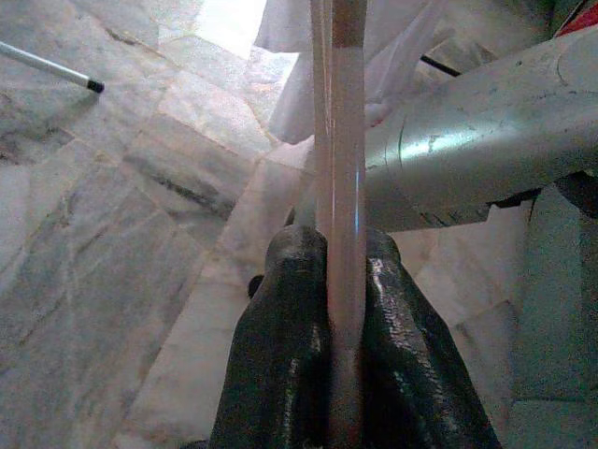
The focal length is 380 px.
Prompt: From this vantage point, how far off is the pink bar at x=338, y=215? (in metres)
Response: About 0.067 metres.

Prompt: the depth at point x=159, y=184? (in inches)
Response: The depth is 30.5 inches.

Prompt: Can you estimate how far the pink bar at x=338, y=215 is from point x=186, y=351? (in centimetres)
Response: Roughly 67.0 centimetres in a straight line.

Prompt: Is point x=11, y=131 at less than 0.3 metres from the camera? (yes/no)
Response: No.

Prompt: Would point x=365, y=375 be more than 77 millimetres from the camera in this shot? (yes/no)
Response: No.

